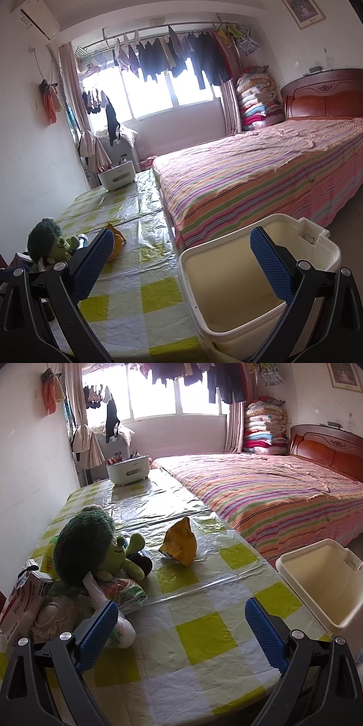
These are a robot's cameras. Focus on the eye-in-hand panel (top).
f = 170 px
Tell me how far into the scene the bin at (239, 282) sits, measured from the camera.
A: 28.2 cm
B: 16.3 cm
C: 48.8 cm
D: 9.4 cm

A: 28.2 cm

The bin at (239, 282) is how far from the spot at pixel (243, 258)?
A: 6.0 cm
B: 9.2 cm

A: 6.0 cm

Determine whether the spot at pixel (256, 146) is positioned farther from the camera than the spot at pixel (40, 234).
A: No
B: Yes

B: Yes

Range to the spot at pixel (316, 107)?
A: 69.6 cm
B: 147.2 cm
C: 311.6 cm

B: 147.2 cm

